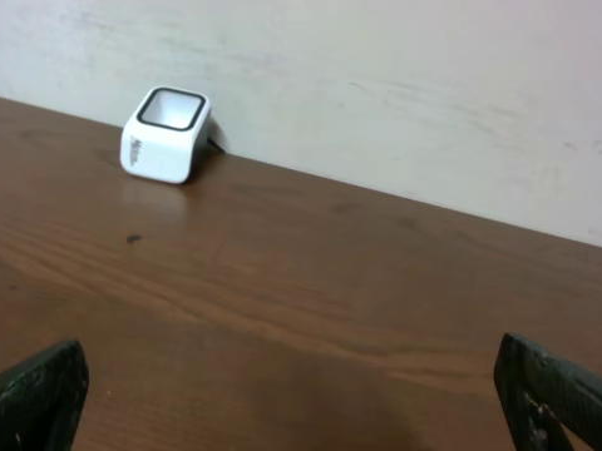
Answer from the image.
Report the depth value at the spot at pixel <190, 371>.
28.2 cm.
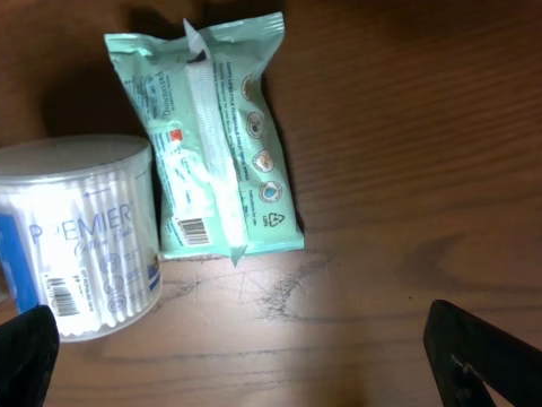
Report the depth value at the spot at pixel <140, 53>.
17.0 cm.
